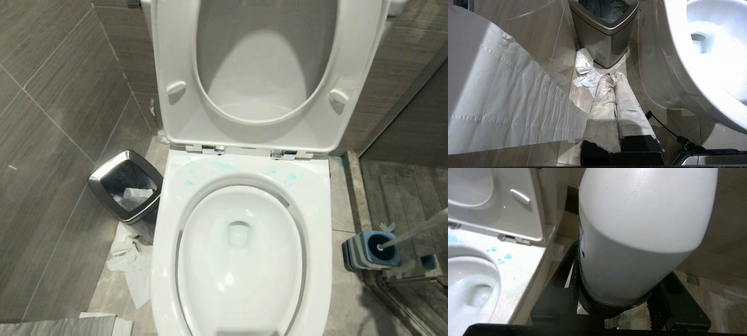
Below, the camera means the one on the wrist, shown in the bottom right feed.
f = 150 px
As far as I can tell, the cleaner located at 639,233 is five centimetres from the camera.
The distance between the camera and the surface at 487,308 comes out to fifty-three centimetres.
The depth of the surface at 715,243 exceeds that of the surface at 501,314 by thirty-eight centimetres.
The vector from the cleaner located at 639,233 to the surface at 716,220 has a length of eighty-two centimetres.
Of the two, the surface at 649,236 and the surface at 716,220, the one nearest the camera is the surface at 649,236.
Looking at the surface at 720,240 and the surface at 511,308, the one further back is the surface at 720,240.
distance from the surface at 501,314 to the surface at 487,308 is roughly twenty centimetres
